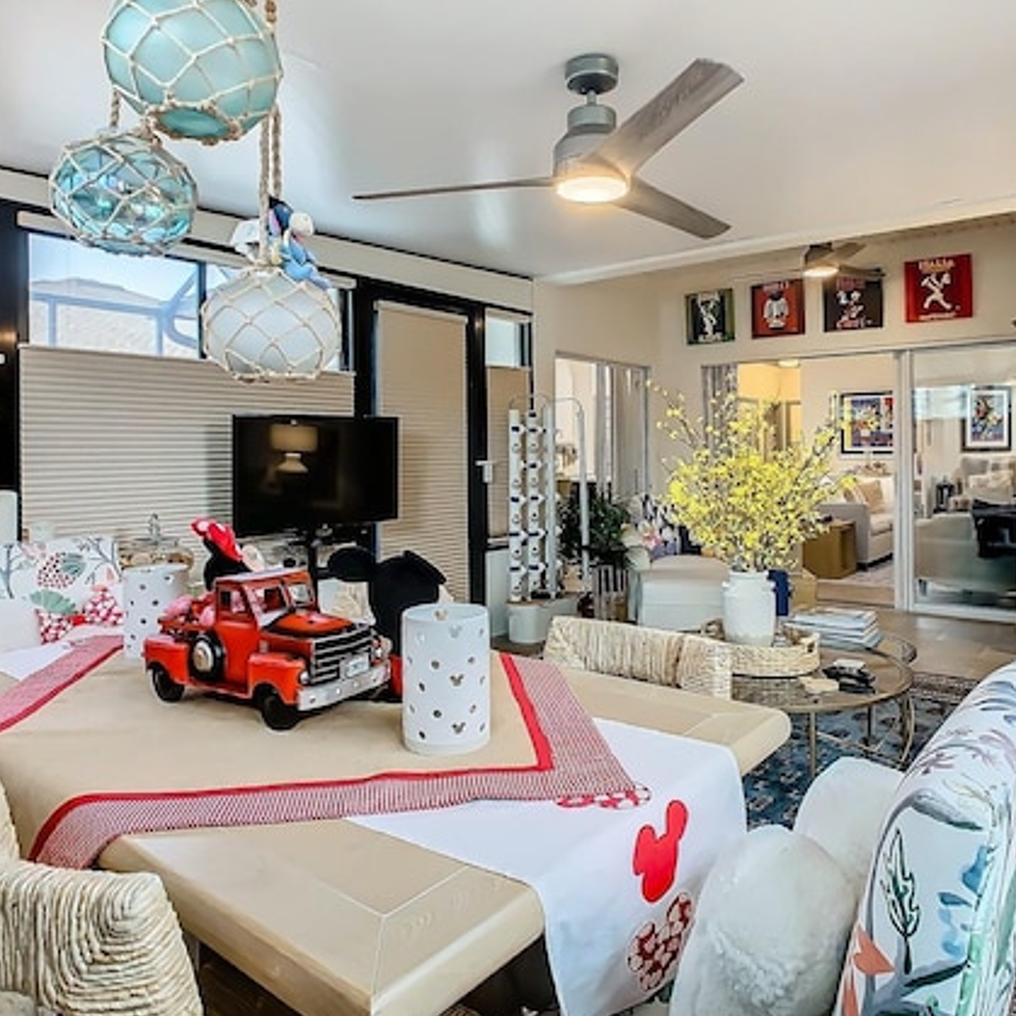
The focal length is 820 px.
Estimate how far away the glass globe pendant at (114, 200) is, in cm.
148.5
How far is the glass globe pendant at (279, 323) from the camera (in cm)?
153.7
